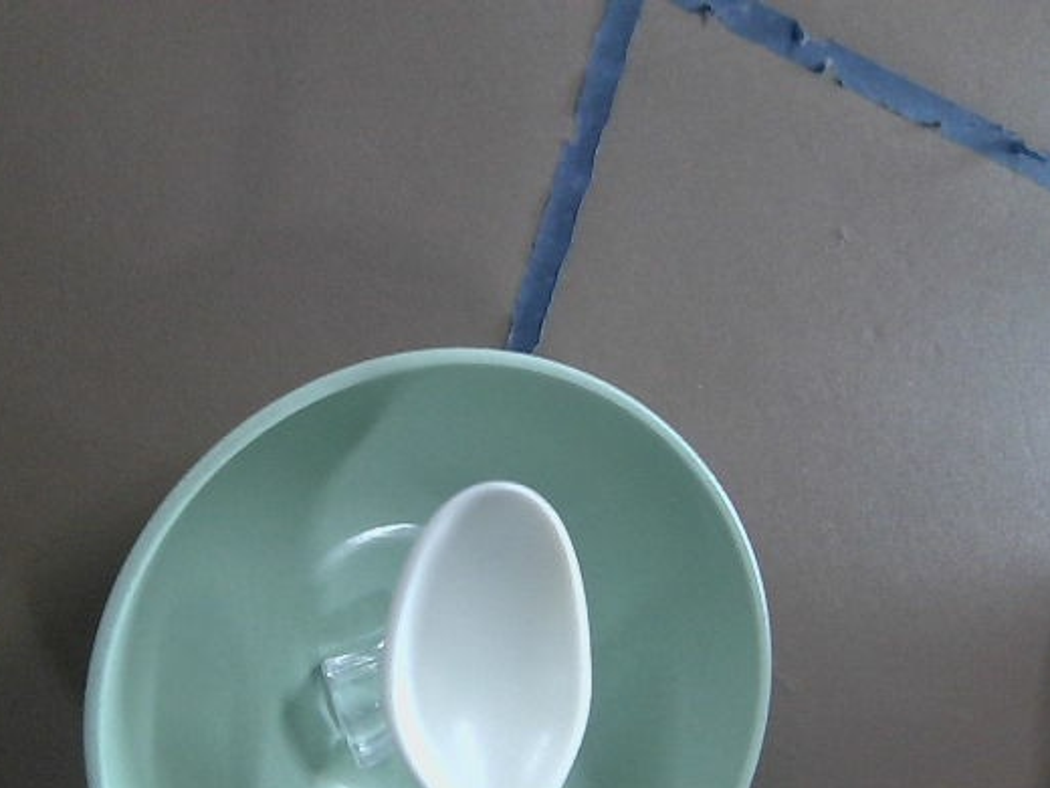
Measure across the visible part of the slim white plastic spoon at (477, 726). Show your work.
Actual size ~ 3.1 cm
Edge pixels: (392, 726), (584, 726)
Size in the image = 584 - 392 = 192 px
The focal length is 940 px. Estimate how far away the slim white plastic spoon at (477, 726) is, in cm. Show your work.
Distance from the camera = focal length * actual size / size in the image = 940 * 3.1 / 192 = 15.2 cm
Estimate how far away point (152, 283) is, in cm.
20.5
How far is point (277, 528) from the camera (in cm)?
19.9
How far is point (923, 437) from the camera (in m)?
0.267
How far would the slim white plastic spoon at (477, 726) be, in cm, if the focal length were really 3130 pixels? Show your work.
Distance from the camera = focal length * actual size / size in the image = 3130 * 3.1 / 192 = 50.5 cm
